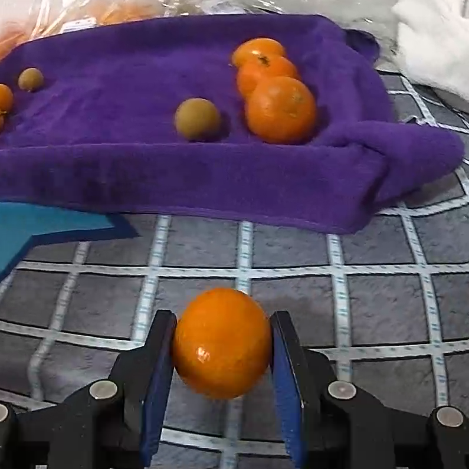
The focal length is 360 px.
Prompt: Estimate the small orange @ (222,332)'s real width, not how big it looks in the image. Give it in m. Number only.
Response: 0.031

Prompt: From this vantage point, how far off is the purple towel, in m? Number only.
Response: 0.159

Prompt: Depth to the white cloth @ (462,23), please. Give it in m. Number only.
Response: 0.198

Prompt: Next, the distance between the small green-yellow fruit @ (196,116) and the white cloth @ (462,23). Give it in m. Number only.
Response: 0.217

